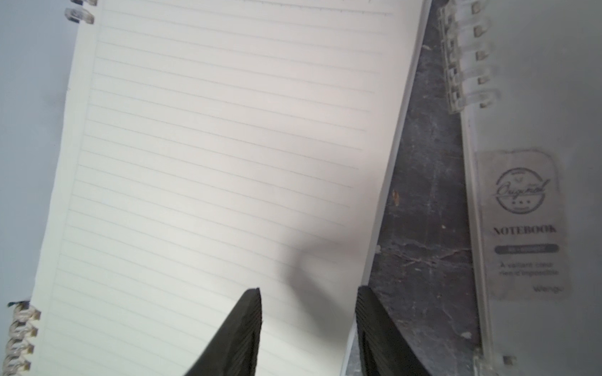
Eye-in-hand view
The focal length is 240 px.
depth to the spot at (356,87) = 11.3 centimeters
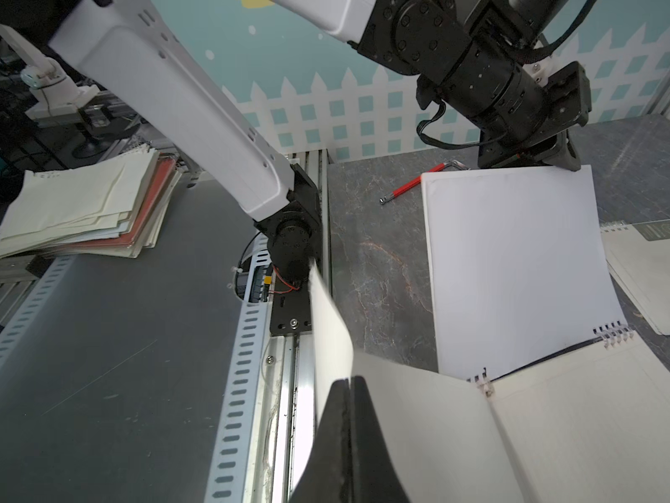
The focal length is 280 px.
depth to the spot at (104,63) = 19.4 centimeters
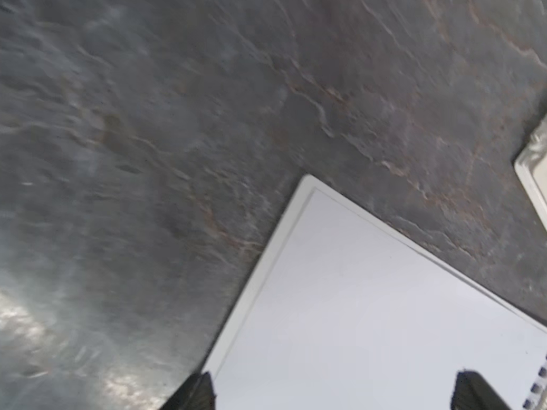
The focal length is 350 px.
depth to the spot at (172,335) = 13.2 centimeters
